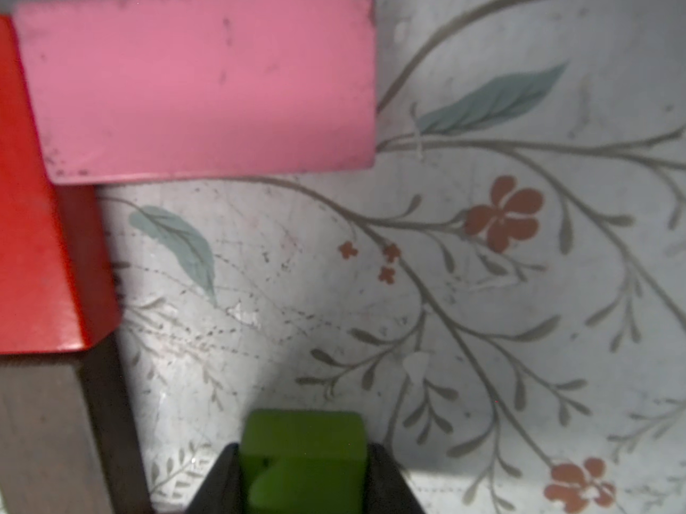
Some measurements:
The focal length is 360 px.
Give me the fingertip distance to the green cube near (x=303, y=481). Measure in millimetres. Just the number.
14
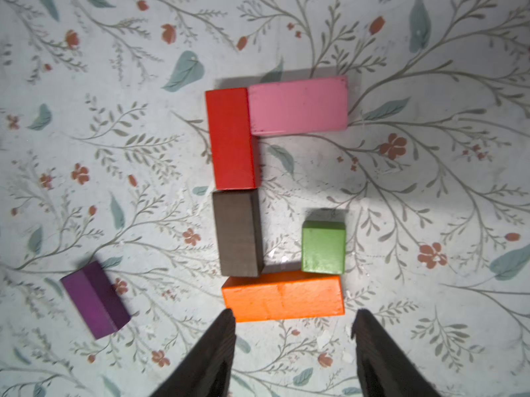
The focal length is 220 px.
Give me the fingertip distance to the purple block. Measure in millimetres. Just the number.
200
